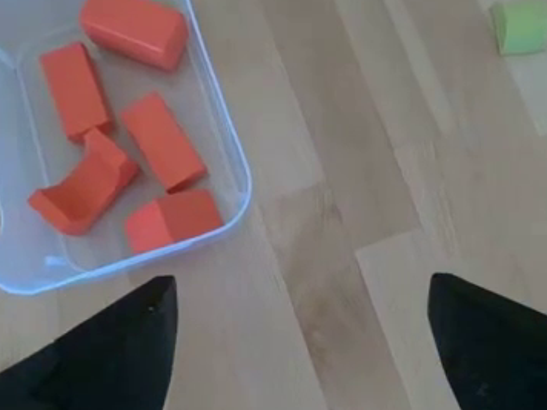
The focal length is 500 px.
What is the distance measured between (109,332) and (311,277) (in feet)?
0.82

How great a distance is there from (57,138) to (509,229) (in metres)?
0.30

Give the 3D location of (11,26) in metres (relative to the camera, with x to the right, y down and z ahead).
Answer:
(-0.172, -0.117, 0.321)

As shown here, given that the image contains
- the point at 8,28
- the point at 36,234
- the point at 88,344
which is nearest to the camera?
the point at 88,344

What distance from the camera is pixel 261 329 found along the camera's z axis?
31.0 cm

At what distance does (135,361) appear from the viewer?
7.4cm

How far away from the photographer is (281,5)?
0.35m

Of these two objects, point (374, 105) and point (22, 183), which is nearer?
point (22, 183)

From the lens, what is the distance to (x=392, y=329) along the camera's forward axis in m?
0.31

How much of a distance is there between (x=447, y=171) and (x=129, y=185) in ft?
0.68

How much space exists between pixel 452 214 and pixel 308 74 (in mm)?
133

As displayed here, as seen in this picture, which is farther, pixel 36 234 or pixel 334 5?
pixel 334 5

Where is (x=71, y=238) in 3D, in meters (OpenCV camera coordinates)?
(-0.131, 0.022, 0.317)

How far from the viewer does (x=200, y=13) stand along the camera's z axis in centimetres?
34.8

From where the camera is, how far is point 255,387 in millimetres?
304

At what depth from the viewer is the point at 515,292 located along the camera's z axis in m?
0.31

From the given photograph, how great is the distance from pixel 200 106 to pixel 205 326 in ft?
0.48

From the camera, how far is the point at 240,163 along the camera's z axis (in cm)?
32.9

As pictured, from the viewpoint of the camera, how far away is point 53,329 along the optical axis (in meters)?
0.31

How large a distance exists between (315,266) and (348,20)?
0.17 metres

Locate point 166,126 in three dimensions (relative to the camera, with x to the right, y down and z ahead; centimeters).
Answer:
(-6.8, -4.9, 31.2)

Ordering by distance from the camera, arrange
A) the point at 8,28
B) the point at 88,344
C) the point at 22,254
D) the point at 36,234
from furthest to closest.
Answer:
1. the point at 8,28
2. the point at 36,234
3. the point at 22,254
4. the point at 88,344

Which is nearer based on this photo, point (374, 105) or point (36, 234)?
point (36, 234)
